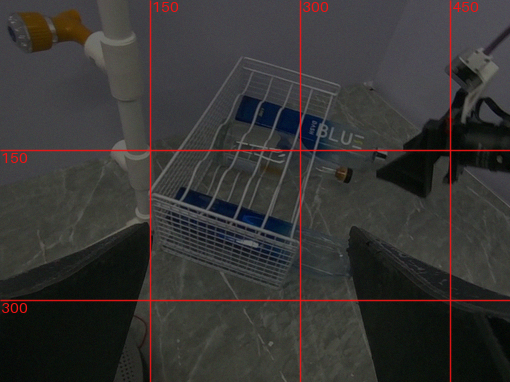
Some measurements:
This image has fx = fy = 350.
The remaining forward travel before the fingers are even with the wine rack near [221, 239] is 16.8 cm.
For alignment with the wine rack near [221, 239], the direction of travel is left.
